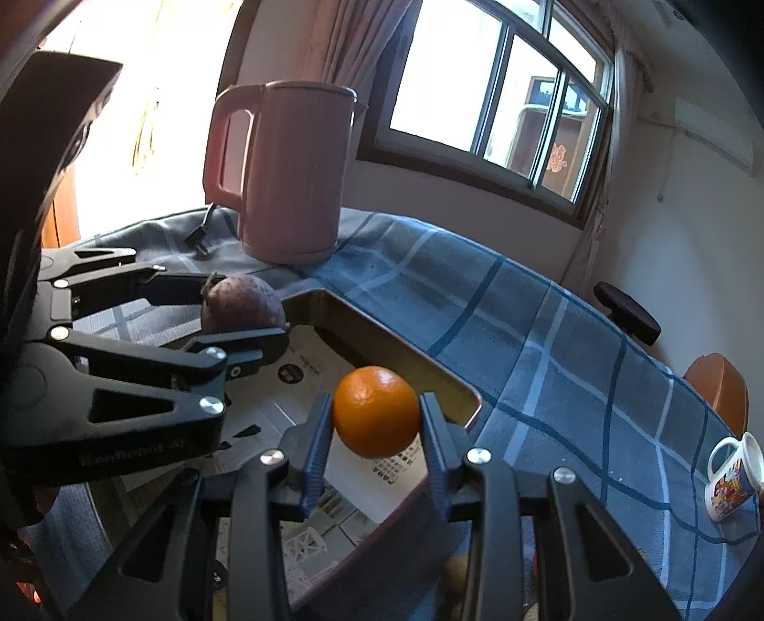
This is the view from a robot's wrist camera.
How do I get the pink jug located at (295, 156) to the location of the small orange located at (375, 410)? Answer in camera directions: left/right, up/down, forward/back. I need it in inches. Roughly is fine. Count left and down and forward as positive.

[-3, 9, -7]

If the robot picked up the purple fruit located at (242, 303) and carried it over to the small orange located at (375, 410), would it move up or down in the image?

down

Is the small orange located at (375, 410) on the right-hand or left-hand side of the purple fruit located at (242, 303) in this picture?

right

To be at the pink jug, must the purple fruit located at (242, 303) go farther from the camera or closer to it?

farther

Quick check: is the small orange located at (375, 410) less than 0.8 in wide?

no

